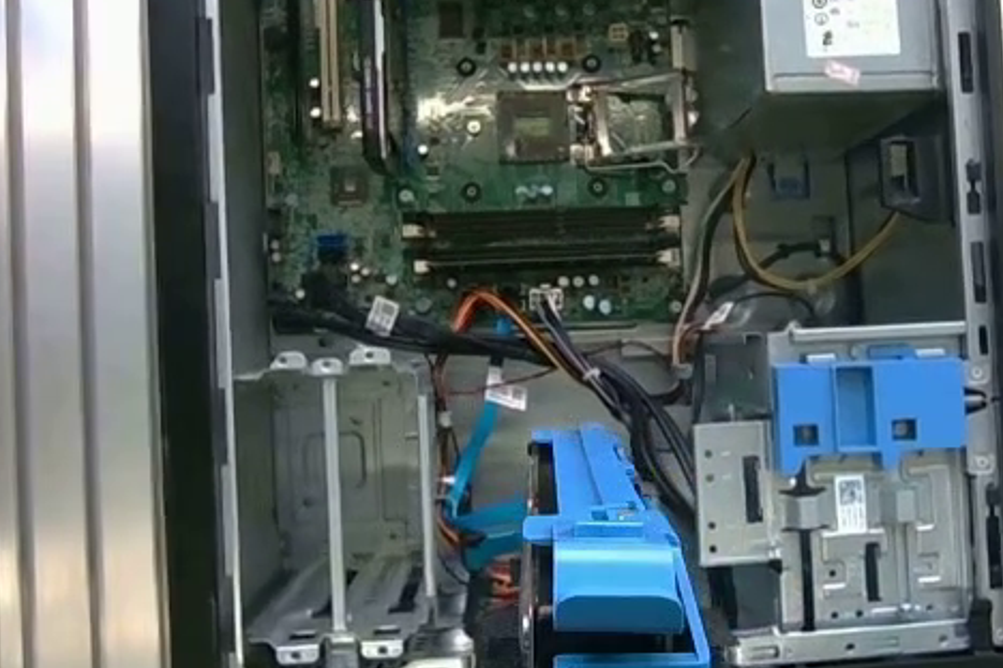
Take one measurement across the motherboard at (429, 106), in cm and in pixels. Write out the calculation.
Actual span ≈ 24.6 cm
Edge pixels: (265, 98), (686, 121)
Span in the image = √((686 - 265)² + (121 - 98)²) = 422 px
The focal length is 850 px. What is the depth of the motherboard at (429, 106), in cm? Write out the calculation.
Distance = focal length · actual span / span in the image = 850 · 24.6 / 422 = 49.5 cm
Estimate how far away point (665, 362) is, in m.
0.513
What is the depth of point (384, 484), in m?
0.510
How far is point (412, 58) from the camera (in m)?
0.506
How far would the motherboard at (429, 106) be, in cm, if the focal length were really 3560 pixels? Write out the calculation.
Distance = focal length · actual span / span in the image = 3560 · 24.6 / 422 = 207.5 cm
